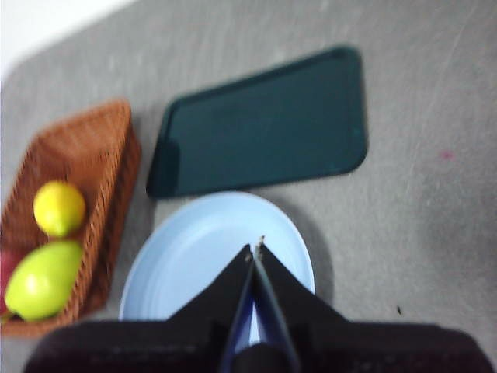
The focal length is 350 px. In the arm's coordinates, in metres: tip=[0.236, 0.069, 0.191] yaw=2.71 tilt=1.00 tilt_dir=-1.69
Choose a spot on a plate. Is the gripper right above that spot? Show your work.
Plate: pixel (203, 257)
Where the gripper would land: (357, 344)
Error right in the picture ~ -0.144 m
Error up in the picture ~ 0.089 m
Picture right, in the arm's axes = (cos(yaw), sin(yaw)) = (cos(2.71), sin(2.71)) = (-0.908, 0.418)
Picture up, in the arm's axes = (-sin(yaw), cos(yaw)) = (-0.418, -0.908)
Move = error right * picture right + error up * picture up = -0.144 * (-0.908, 0.418) + 0.089 * (-0.418, -0.908) = (0.094, -0.141) m
Goal = tip + move = (0.236, 0.069) + (0.094, -0.141) = (0.330, -0.072) m
Length of the move = sqrt(0.094**2 + (-0.141)**2) = 0.169 m
Lined up (within 0.02 m)? 0.169 >= 0.02, so no
